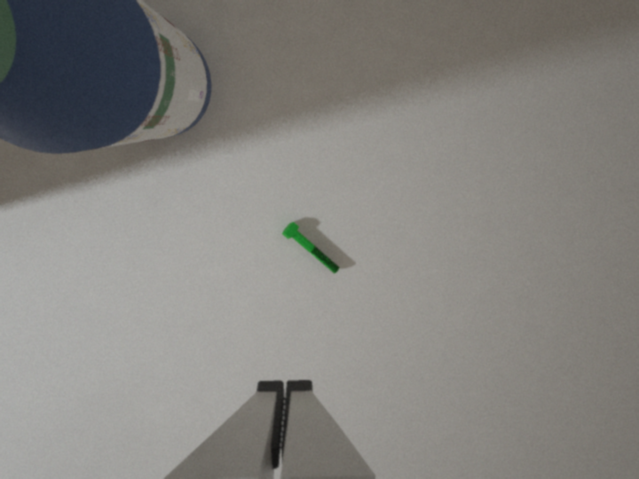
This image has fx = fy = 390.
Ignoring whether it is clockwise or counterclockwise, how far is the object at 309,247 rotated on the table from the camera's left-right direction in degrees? 43 degrees
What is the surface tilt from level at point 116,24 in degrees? 63 degrees
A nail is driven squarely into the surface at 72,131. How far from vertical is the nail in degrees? 63 degrees
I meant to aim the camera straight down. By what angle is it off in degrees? 18 degrees
